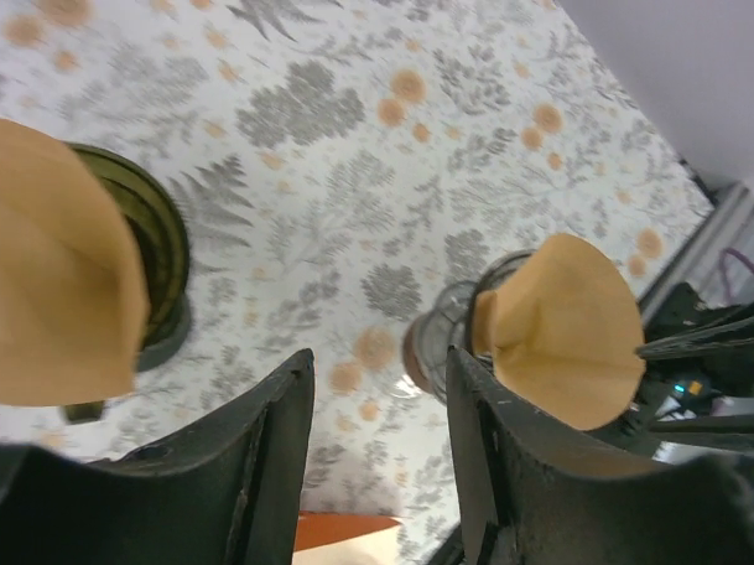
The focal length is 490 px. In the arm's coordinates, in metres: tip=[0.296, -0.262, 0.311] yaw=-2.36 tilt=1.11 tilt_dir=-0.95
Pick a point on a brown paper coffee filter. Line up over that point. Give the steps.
Brown paper coffee filter: pixel (62, 275)
Where the gripper would land: (281, 391)
Offset right in the image ~ -0.126 m
Offset up in the image ~ 0.050 m
Image right, in the arm's axes = (cos(yaw), sin(yaw)) = (cos(-2.36), sin(-2.36)) = (-0.710, -0.704)
Image up, in the arm's axes = (-sin(yaw), cos(yaw)) = (0.704, -0.710)
Move = offset right * image right + offset up * image up = -0.126 * (-0.710, -0.704) + 0.050 * (0.704, -0.710) = (0.125, 0.053) m
Goal = tip + move = (0.296, -0.262) + (0.125, 0.053) = (0.421, -0.209) m
Distance to move = sqrt(0.125**2 + 0.053**2) = 0.136 m
Lined up before moving (within 0.02 m)? 0.136 >= 0.02, so no
